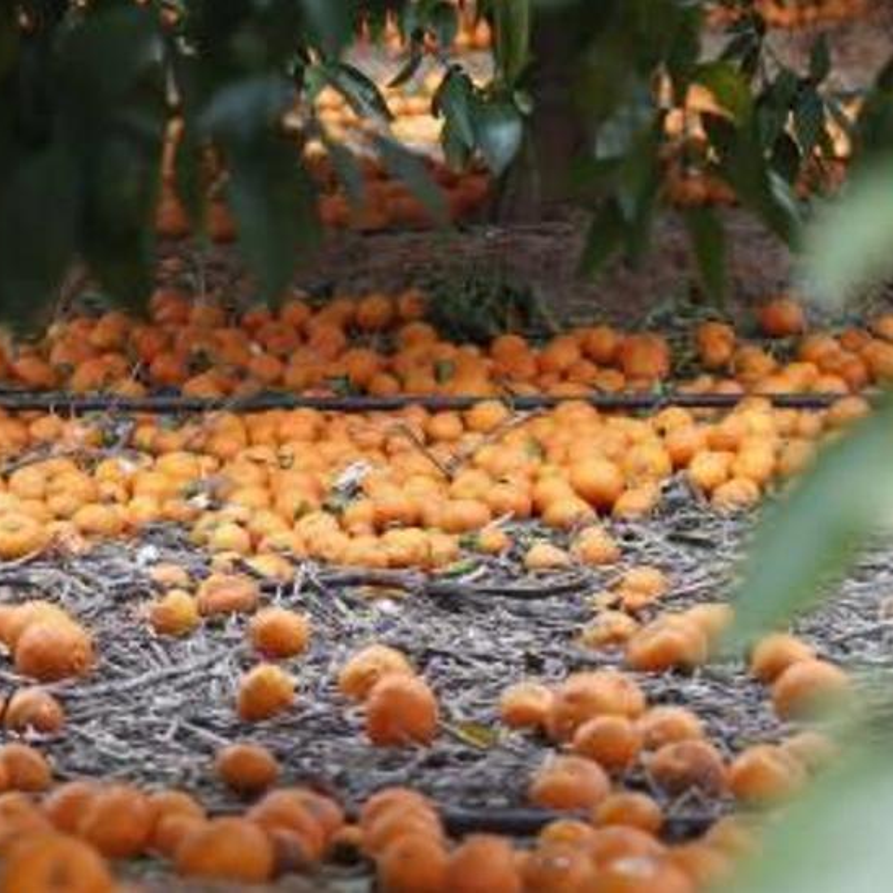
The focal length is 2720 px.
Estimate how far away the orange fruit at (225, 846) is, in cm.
275.2
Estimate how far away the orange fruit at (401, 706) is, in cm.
356.1
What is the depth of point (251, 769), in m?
3.316
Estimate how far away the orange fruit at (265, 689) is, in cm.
378.3
